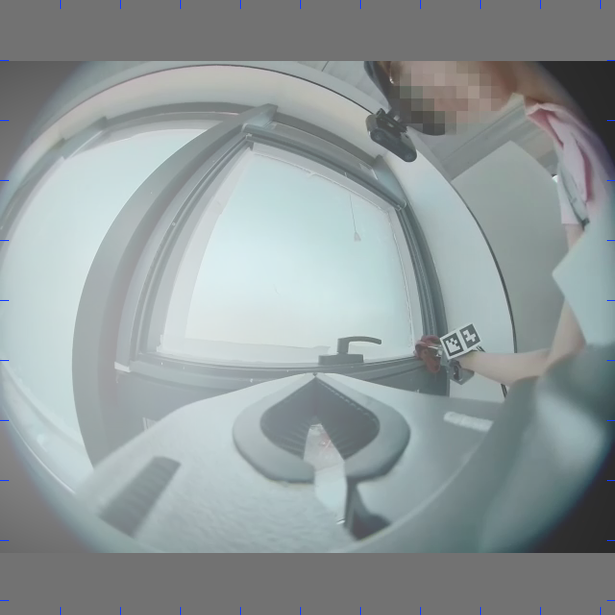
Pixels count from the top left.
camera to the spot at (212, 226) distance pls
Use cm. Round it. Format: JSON {"value_cm": 29}
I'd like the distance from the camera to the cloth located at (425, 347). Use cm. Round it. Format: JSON {"value_cm": 40}
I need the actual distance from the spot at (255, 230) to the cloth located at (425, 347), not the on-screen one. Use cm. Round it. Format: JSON {"value_cm": 63}
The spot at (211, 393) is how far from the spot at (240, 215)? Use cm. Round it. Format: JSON {"value_cm": 41}
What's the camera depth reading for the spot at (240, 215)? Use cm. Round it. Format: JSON {"value_cm": 33}
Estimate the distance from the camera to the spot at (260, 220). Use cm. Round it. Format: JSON {"value_cm": 35}
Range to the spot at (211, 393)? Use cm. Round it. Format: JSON {"value_cm": 17}
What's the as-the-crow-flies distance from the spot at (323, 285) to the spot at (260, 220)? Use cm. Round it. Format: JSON {"value_cm": 25}
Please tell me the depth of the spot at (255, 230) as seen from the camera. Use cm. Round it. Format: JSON {"value_cm": 34}
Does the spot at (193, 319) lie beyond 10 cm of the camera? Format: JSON {"value": true}
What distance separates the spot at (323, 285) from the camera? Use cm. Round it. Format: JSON {"value_cm": 38}
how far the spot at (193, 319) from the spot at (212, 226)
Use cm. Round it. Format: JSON {"value_cm": 23}
